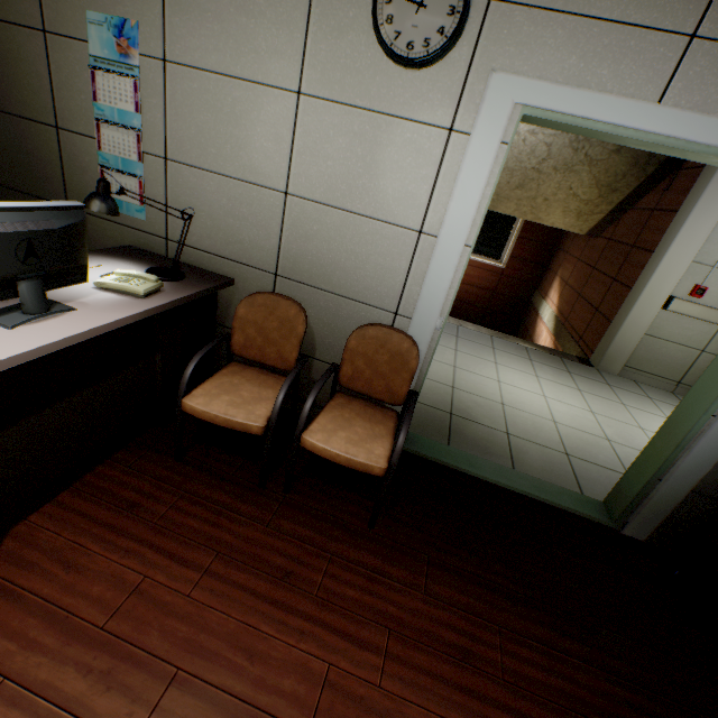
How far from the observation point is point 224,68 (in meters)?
1.92

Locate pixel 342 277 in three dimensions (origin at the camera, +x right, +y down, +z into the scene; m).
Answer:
(-0.10, -0.50, 2.20)

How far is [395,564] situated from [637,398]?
4.24 metres

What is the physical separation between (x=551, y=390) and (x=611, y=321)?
1893mm

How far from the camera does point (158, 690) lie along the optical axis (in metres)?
1.22

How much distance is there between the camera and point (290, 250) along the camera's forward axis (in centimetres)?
222

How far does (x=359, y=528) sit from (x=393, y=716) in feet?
2.47

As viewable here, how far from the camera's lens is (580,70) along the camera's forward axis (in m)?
1.55

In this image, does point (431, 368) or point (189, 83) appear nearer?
point (189, 83)

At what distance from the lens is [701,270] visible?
4.32 metres

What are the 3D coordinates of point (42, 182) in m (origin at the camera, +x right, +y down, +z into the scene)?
(-2.22, -1.24, 2.52)

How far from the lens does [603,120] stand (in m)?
1.58

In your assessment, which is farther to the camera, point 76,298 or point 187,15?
point 187,15

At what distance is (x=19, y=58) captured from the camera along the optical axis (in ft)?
7.23

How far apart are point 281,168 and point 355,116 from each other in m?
0.50

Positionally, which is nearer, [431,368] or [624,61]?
[624,61]

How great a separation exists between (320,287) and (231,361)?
28.7 inches

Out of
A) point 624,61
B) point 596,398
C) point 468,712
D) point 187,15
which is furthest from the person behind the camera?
point 596,398

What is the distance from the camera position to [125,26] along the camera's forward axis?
1968 mm

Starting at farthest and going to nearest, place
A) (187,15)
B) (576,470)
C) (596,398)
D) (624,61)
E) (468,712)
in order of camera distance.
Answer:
(596,398) → (576,470) → (187,15) → (624,61) → (468,712)

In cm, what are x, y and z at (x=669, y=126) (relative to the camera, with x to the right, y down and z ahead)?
(132, -99, 153)

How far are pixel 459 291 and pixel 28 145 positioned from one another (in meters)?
9.13

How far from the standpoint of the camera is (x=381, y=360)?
6.93 ft
